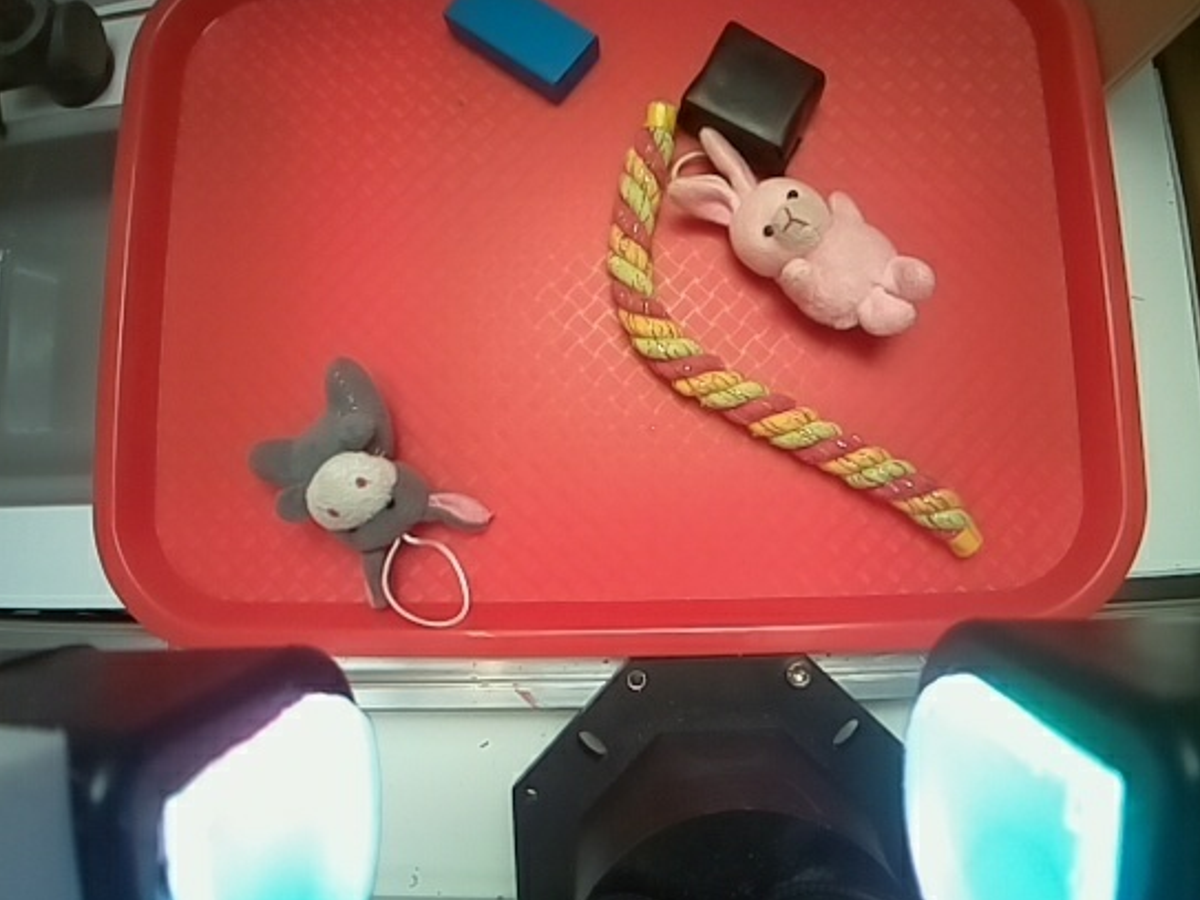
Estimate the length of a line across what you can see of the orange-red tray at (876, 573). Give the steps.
Real size ≈ 42.1 cm
Edges: (109, 298), (1121, 275)
Size in the image = √((1121 - 109)² + (298 - 275)²) = 1012 px
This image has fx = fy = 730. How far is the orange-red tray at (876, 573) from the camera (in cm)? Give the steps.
Depth = focal length · real size / size in the image = 730 · 42.1 / 1012 = 30.4 cm
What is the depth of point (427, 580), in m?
0.289
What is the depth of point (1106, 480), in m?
0.284
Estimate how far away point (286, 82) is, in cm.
31.5
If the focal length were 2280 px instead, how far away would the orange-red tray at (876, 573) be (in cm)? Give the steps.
Depth = focal length · real size / size in the image = 2280 · 42.1 / 1012 = 94.8 cm
